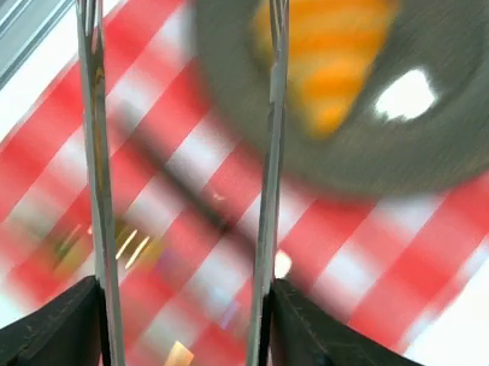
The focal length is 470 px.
Q: To place the dark speckled plate at pixel (473, 65) at the red-checked cloth at pixel (383, 264), which direction across the image would it travel, left or right? Format: JSON
A: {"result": "left"}
Q: To be placed on the dark speckled plate at pixel (473, 65), does the red-checked cloth at pixel (383, 264) have to go down or up in the frame? Format: JSON
A: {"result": "up"}
